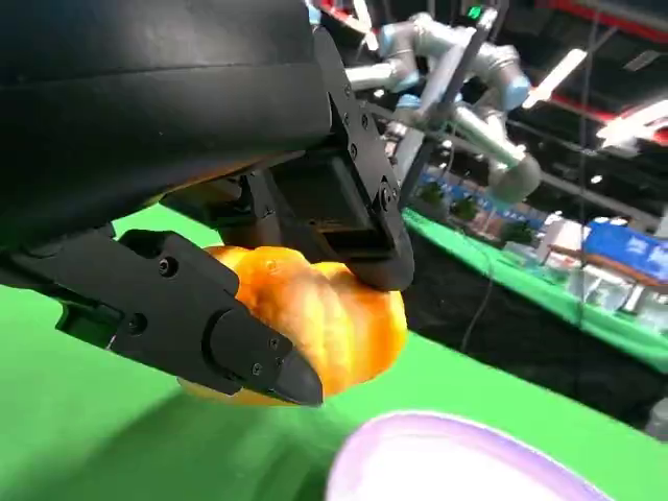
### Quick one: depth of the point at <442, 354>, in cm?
44.5 cm

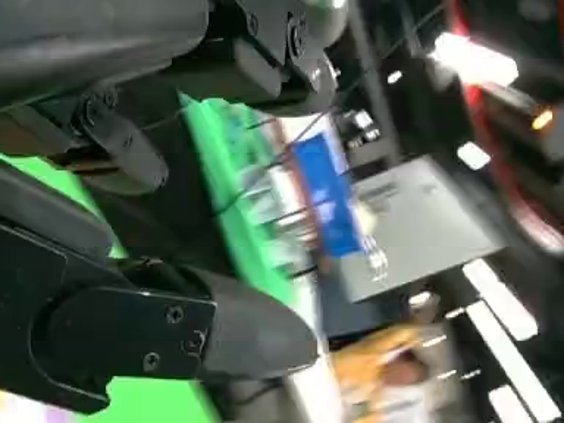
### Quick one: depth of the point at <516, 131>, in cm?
568.0 cm

